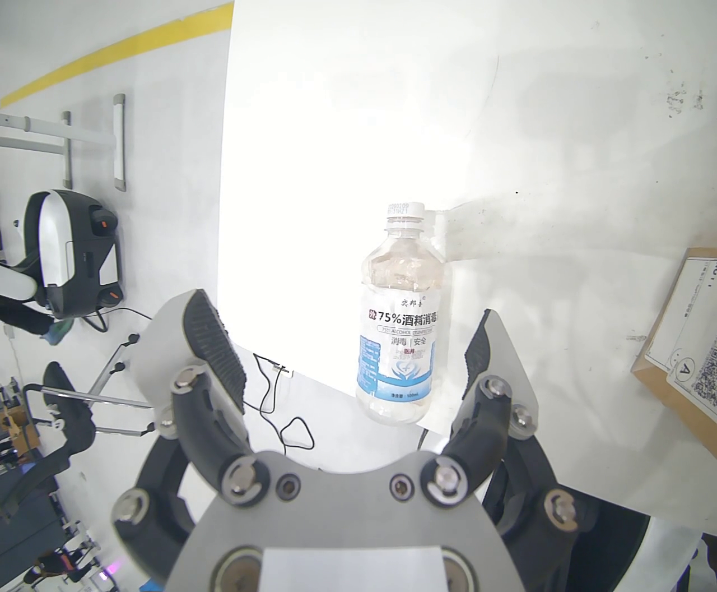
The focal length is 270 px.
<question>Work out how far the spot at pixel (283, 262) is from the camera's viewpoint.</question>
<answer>About 30.9 centimetres.</answer>
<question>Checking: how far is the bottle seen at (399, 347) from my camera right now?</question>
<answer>About 20.5 centimetres.</answer>
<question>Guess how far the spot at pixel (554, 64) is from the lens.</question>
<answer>About 17.5 centimetres.</answer>
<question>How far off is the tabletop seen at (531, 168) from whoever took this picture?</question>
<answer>About 19.5 centimetres.</answer>
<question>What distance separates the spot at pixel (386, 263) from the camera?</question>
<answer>About 20.0 centimetres.</answer>
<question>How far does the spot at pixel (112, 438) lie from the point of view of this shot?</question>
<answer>About 203.5 centimetres.</answer>
